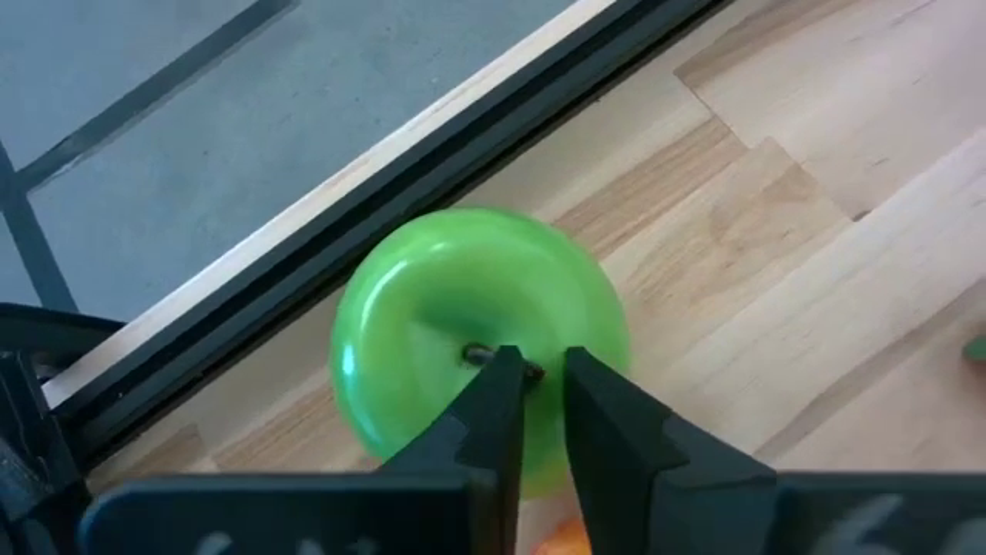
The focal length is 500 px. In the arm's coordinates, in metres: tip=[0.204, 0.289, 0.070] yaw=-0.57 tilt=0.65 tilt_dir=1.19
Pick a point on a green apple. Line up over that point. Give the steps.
Green apple: pixel (464, 301)
Where the gripper would land: (554, 391)
Gap right in the picture ~ -0.017 m
Gap up in the picture ~ 0.015 m
Picture right, in the arm's axes = (cos(yaw), sin(yaw)) = (cos(-0.57), sin(-0.57)) = (0.842, -0.540)
Picture up, in the arm's axes = (-sin(yaw), cos(yaw)) = (0.540, 0.842)
Move = gap right * picture right + gap up * picture up = -0.017 * (0.842, -0.540) + 0.015 * (0.540, 0.842) = (-0.006, 0.022) m
Target = tip + move = (0.204, 0.289) + (-0.006, 0.022) = (0.198, 0.311) m
Distance to move = sqrt((-0.006)**2 + 0.022**2) = 0.023 m
Lined up before moving (within 0.02 m)? 0.023 >= 0.02, so no
